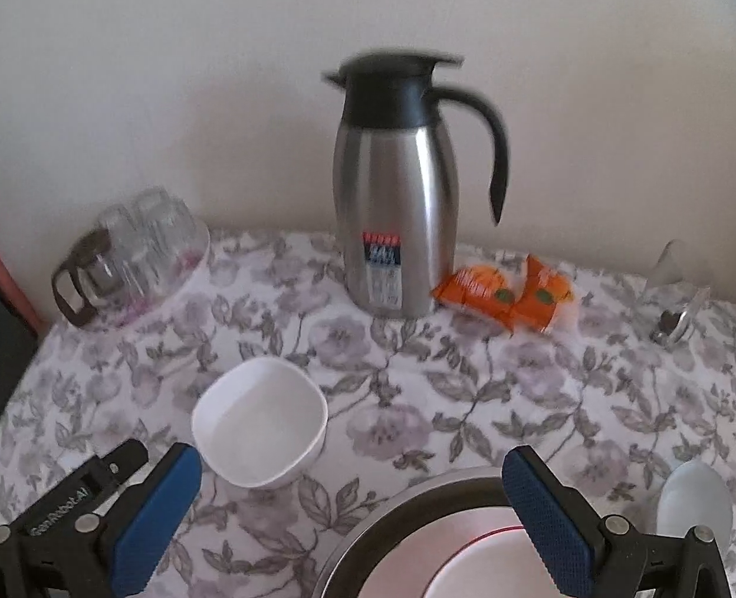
[INFO] the spot at pixel [250, 587] range from camera: 216 millimeters.
[INFO] the spot at pixel [308, 418] range from camera: 307 millimeters.
[INFO] the spot at pixel [131, 275] range from camera: 412 millimeters.
[INFO] the spot at pixel [216, 163] range from camera: 497 millimeters.
[INFO] the spot at pixel [423, 105] range from camera: 266 millimeters.
